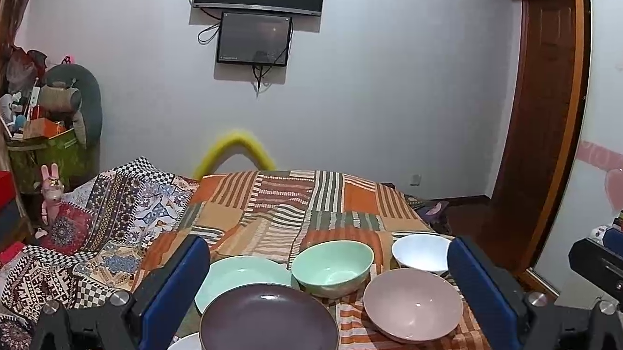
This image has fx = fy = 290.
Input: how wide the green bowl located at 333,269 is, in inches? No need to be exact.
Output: 5 inches
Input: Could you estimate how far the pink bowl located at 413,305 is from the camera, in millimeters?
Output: 412 millimeters
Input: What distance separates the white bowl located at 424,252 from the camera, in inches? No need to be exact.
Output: 22 inches
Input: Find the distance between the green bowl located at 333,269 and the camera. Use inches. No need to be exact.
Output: 20 inches
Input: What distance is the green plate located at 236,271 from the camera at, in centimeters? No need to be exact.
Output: 48 centimeters
